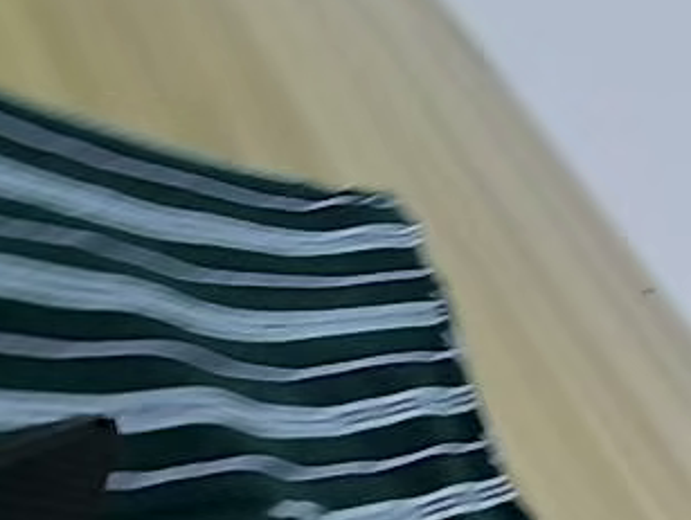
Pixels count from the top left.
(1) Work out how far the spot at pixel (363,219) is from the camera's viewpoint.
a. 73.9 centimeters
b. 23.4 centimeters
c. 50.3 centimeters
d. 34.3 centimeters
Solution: d
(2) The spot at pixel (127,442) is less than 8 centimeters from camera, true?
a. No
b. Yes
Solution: a
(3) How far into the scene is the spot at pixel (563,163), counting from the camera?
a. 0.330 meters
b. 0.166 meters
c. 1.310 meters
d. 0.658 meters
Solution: d
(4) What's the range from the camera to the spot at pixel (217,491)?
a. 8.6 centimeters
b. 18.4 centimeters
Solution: b
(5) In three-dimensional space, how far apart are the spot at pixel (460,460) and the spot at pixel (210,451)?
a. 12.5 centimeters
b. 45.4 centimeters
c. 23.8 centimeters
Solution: a
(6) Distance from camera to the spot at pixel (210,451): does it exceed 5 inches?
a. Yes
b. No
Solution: a
